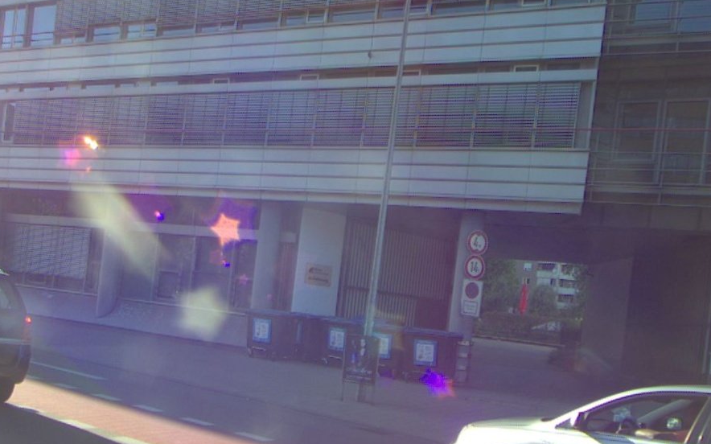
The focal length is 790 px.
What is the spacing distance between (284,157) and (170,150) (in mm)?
4049

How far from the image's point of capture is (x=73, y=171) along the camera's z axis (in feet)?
84.9

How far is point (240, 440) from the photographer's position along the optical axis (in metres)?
9.55

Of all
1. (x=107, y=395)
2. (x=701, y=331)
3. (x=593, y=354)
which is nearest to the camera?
(x=107, y=395)

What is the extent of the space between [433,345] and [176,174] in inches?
381

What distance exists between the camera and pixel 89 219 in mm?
26954

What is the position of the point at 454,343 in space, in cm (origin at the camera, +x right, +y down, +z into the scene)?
(242, 287, 1956)

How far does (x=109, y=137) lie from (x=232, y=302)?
6592mm

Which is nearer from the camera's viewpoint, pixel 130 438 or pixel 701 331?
pixel 130 438

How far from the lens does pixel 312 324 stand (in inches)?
849

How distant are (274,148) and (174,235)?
4886mm

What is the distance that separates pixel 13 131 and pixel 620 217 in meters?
20.0

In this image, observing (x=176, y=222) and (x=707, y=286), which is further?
(x=176, y=222)

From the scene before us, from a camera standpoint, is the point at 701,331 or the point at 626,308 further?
the point at 626,308

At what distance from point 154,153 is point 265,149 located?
4006mm

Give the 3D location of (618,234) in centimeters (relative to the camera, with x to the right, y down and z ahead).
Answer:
(688, 37, 2156)

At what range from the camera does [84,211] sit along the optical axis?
27.2 metres

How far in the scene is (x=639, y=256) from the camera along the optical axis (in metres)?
25.3

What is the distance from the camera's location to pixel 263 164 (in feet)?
74.3

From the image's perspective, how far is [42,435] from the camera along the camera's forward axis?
7.95m

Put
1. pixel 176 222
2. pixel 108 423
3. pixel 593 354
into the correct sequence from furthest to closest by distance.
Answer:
pixel 593 354
pixel 176 222
pixel 108 423

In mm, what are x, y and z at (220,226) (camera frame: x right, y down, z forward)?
(-4197, 122, 24579)

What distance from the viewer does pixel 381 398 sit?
53.2 ft
